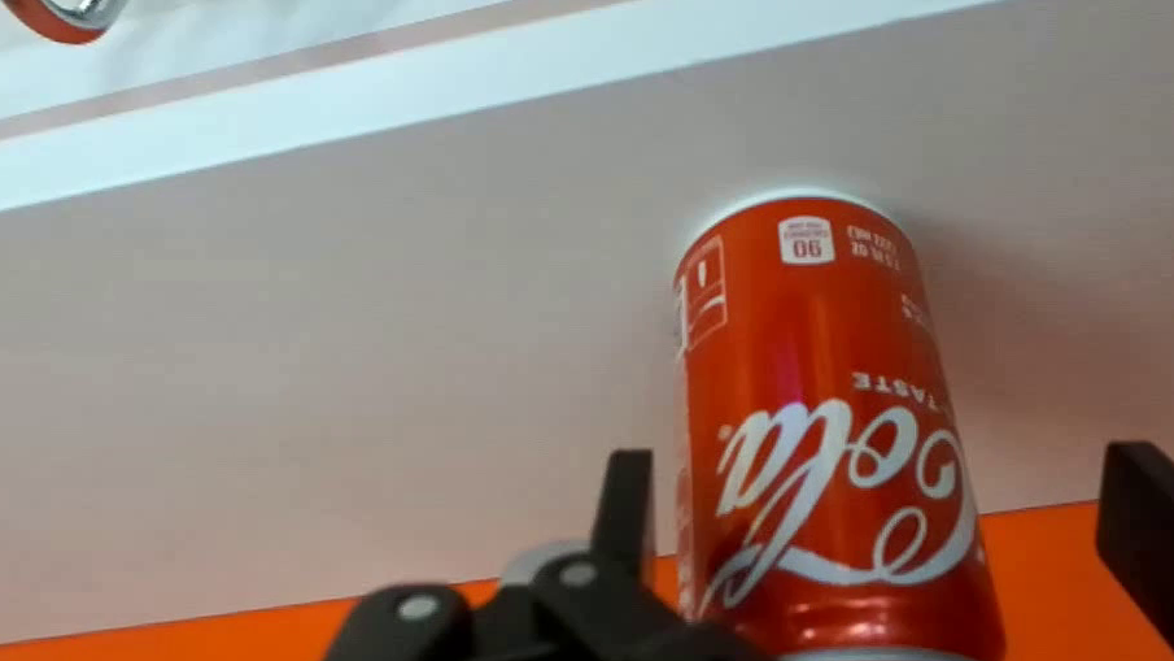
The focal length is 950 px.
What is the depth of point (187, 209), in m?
0.202
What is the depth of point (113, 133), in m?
0.208
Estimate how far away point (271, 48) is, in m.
0.638
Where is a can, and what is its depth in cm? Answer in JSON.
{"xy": [825, 446], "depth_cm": 16.6}
